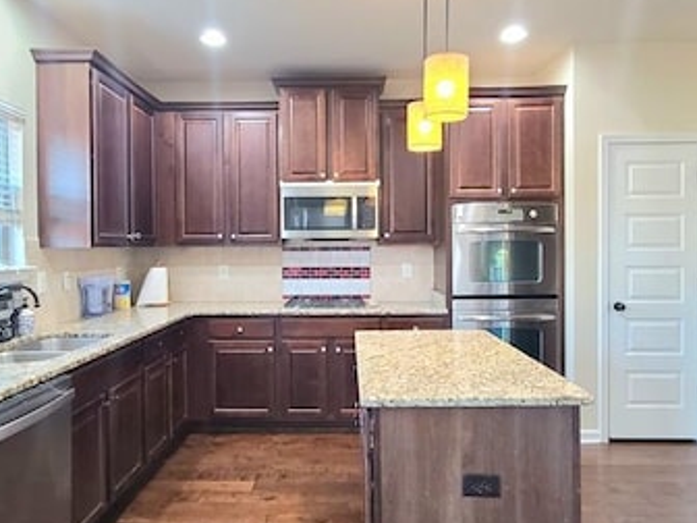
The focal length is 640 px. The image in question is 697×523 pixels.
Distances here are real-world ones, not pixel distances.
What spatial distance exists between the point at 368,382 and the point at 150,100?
321 centimetres

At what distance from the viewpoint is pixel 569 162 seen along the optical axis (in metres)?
4.39

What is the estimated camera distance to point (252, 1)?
3460 mm

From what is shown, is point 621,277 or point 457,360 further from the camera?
point 621,277

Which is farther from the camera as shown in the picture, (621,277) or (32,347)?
(621,277)

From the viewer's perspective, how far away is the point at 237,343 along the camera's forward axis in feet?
14.9

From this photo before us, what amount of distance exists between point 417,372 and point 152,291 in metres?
3.03

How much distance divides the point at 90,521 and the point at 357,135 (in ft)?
10.0

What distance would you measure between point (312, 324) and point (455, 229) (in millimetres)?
1203

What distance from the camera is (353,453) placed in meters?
4.14

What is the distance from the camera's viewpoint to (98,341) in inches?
123

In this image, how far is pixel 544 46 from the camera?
437 cm

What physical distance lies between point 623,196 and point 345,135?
1.96 metres

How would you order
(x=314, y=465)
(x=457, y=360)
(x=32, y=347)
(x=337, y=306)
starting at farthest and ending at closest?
(x=337, y=306) > (x=314, y=465) > (x=32, y=347) > (x=457, y=360)

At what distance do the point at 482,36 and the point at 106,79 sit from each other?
235cm

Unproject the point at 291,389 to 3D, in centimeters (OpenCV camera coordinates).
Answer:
(-41, 90, 455)

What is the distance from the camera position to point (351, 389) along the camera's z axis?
4565 mm

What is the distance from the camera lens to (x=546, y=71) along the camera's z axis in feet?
16.0

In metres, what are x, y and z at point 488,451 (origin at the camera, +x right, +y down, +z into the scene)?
(0.43, 0.58, 2.00)

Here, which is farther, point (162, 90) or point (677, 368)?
point (162, 90)

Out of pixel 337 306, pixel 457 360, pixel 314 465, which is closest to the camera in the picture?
pixel 457 360

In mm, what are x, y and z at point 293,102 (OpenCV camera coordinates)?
(-410, -1176, 4706)

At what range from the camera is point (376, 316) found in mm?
4522
